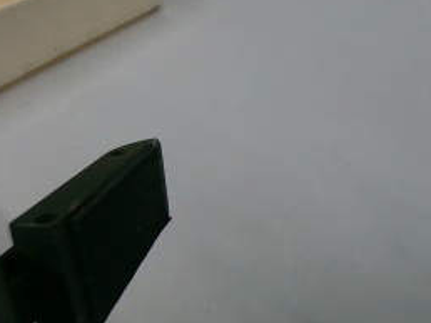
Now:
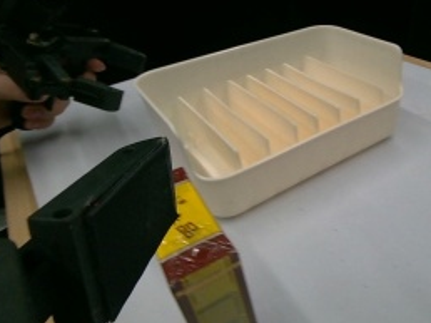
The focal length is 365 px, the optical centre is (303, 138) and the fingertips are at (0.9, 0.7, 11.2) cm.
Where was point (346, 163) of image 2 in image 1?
[99, 43]
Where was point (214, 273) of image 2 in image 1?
out of view
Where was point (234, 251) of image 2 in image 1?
out of view
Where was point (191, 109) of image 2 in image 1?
out of view
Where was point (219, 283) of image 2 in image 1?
out of view
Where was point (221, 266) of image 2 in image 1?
out of view
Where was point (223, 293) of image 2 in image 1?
out of view
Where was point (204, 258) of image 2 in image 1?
out of view
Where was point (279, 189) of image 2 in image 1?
out of view
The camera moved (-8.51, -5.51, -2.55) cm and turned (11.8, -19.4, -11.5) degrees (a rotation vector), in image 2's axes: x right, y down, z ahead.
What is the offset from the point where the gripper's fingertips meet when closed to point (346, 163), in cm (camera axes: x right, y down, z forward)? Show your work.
In image 1: (99, 43)
Lens distortion: small
Corrected for the turn = (99, 43) rotated by (-11.8, 19.4, 11.5) degrees = (256, 105)
Disparity in x = 256 - 346 = -90 px
Pixels from centre = 256 - 303 = -47 px
Depth = (focal length * move right - pixels from centre * move ahead) / disparity = (365 * (-8.51) - (-47) * (-2.55)) / (-90) = (-3106.15 - 119.85) / (-90) = -3226 / (-90) = 35.8 cm
Right of the camera = (x - centre x) * depth / focal length = (346 - 303) * 35.8 / 365 = 4.2 cm
Down from the camera = (y - centre y) * depth / focal length = (163 - 138) * 35.8 / 365 = 2.5 cm
From the fingertips = (right, down, depth) - fingertips = (4.2, 2.5, 35.8) - (0.9, 0.7, 11.2) = (3.3, 1.8, 24.6) cm
Is that point where the fingertips would close? no
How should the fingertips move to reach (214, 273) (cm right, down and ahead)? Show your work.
In image 1: out of view, so can't triangulate
Depth by eye ~ 12.0 cm
Right of the camera = (x - centre x) * depth / focal length = (214 - 303) * 12.0 / 365 = -2.9 cm
Down from the camera = (y - centre y) * depth / focal length = (273 - 138) * 12.0 / 365 = 4.4 cm
From the fingertips = (right, down, depth) - fingertips = (-2.9, 4.4, 12.0) - (0.9, 0.7, 11.2) = (-3.8, 3.7, 0.8) cm
Is that point where the fingertips would close? no
